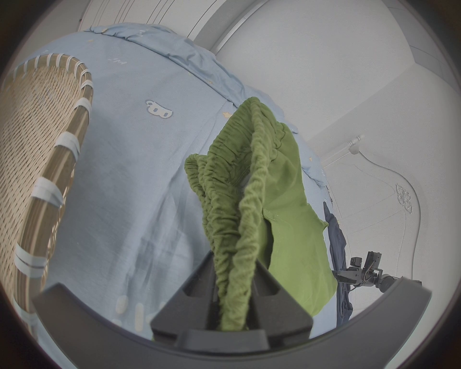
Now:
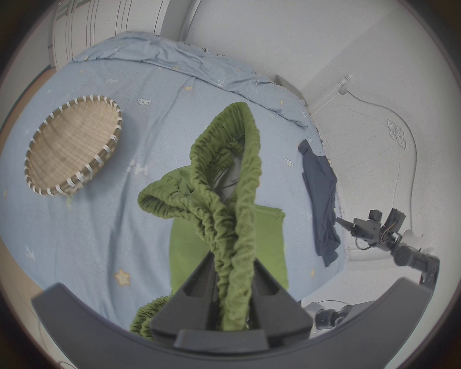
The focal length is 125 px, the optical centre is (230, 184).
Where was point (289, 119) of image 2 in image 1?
[313, 178]
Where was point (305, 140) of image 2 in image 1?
[324, 203]
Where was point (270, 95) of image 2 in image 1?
[302, 149]
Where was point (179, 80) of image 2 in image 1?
[215, 99]
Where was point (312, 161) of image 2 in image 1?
[333, 227]
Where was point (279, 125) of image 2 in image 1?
[309, 187]
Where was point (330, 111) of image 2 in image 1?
[339, 169]
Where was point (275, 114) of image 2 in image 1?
[303, 172]
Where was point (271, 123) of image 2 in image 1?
[304, 184]
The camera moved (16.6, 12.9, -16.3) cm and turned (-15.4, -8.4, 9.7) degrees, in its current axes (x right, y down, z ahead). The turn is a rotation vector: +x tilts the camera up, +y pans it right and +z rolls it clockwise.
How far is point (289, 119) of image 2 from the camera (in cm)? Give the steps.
Same point in image 1: (313, 178)
Lens distortion: too large to triangulate
Depth ~ 68.2 cm
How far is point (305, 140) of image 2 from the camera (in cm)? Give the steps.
Same point in image 1: (324, 203)
Lens distortion: too large to triangulate
Depth ~ 68.7 cm
